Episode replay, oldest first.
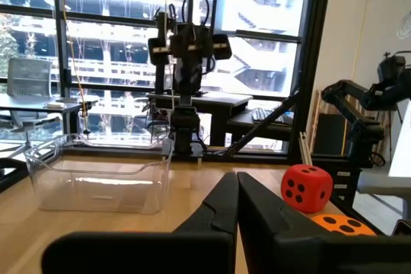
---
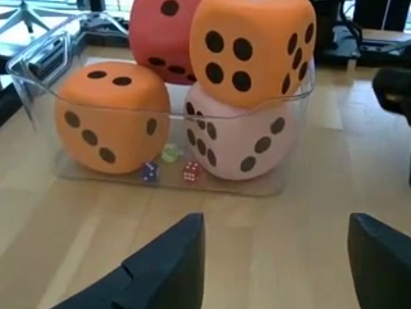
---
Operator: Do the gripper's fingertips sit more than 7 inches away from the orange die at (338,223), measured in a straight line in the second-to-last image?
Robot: Yes.
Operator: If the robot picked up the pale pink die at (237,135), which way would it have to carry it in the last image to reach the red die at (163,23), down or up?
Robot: up
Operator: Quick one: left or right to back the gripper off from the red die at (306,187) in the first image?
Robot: left
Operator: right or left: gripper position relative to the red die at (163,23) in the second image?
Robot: right
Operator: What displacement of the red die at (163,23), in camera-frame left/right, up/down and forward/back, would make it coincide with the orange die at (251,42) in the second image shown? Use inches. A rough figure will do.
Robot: right: 3, down: 1, back: 3
